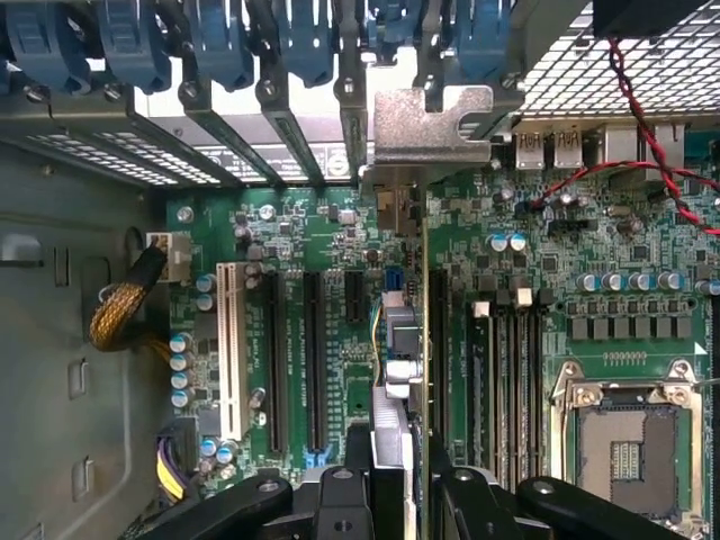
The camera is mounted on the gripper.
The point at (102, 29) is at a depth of 100 mm.
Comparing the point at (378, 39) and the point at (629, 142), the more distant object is the point at (629, 142).
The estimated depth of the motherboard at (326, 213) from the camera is 224 mm.
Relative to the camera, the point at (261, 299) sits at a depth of 223 mm.
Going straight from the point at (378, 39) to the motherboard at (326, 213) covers 118 mm.
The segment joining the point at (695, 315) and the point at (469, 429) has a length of 128 mm.
